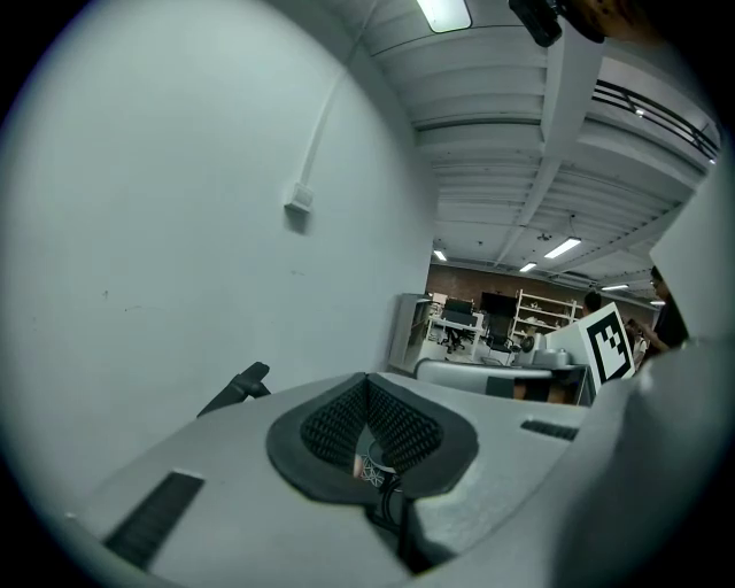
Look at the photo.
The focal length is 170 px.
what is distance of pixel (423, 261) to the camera The camera sees pixel (423, 261) at a depth of 76.9in.
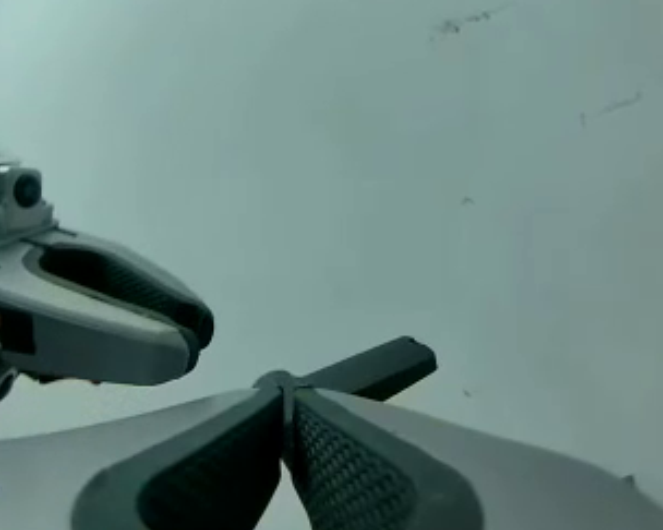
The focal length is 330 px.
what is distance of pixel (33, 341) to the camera The camera sees pixel (33, 341) at a depth of 3.5in.
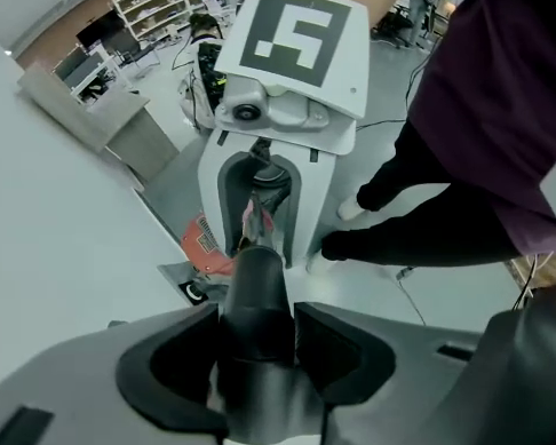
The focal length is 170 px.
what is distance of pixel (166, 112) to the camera The camera sees pixel (166, 112) at a depth of 67.1in.
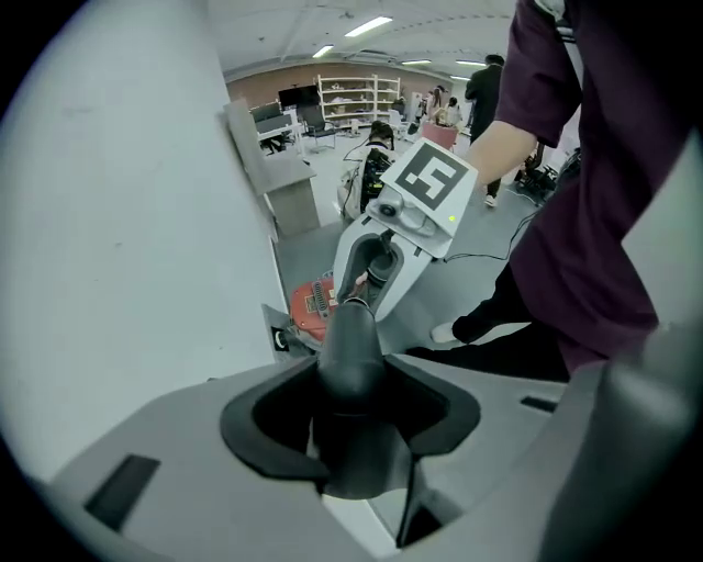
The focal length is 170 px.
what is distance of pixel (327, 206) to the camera The camera sees pixel (327, 206) at a depth of 79.8in.
